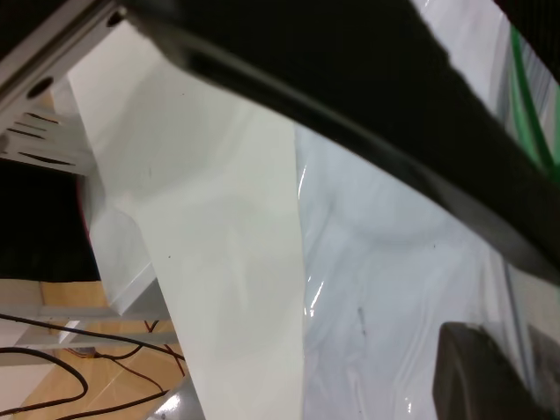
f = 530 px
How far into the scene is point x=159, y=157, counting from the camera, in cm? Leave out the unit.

45.3

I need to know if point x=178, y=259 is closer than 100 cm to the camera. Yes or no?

yes

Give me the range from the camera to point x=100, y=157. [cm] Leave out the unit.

52.3

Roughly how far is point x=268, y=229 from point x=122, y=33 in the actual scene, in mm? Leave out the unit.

293

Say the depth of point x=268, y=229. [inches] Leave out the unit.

13.9

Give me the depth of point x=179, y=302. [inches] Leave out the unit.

16.0

